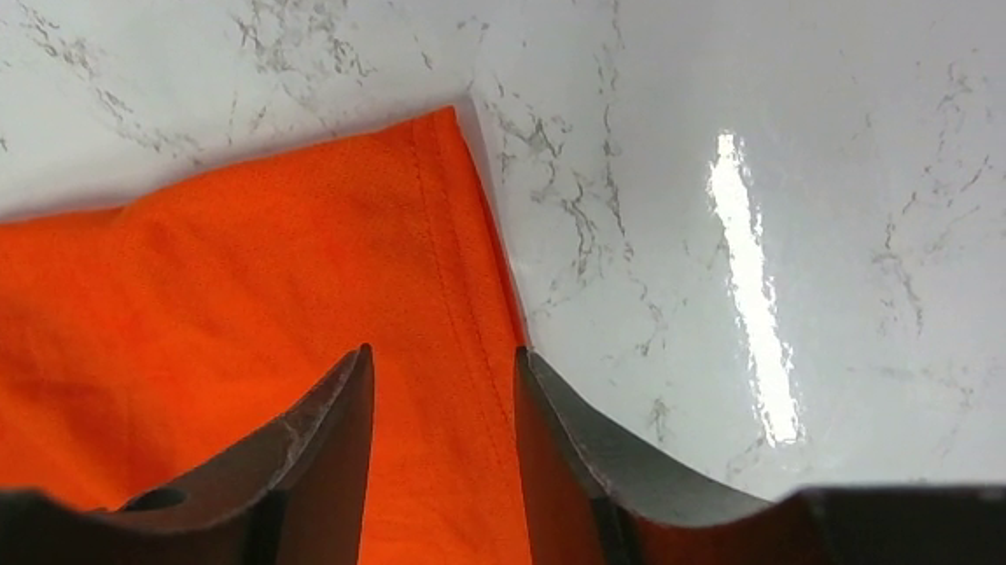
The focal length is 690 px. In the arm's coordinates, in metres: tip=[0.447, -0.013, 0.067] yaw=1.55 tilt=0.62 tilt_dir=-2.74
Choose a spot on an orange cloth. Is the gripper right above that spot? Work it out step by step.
Orange cloth: pixel (81, 355)
Going straight down, the gripper lands at: (491, 297)
Error right in the image ≈ -0.147 m
Error up in the image ≈ -0.035 m
Image right, in the arm's axes = (cos(yaw), sin(yaw)) = (cos(1.55), sin(1.55)) = (0.021, 1.000)
Image up, in the arm's axes = (-sin(yaw), cos(yaw)) = (-1.000, 0.021)
Move = error right × image right + error up × image up = -0.147 × (0.021, 1.000) + (-0.035) × (-1.000, 0.021) = (0.032, -0.148) m
Goal = tip + move = (0.447, -0.013) + (0.032, -0.148) = (0.479, -0.161) m
Distance to move = √(0.032² + (-0.148)²) = 0.151 m
Lined up (within 0.02 m)? 0.151 ≥ 0.02, so no
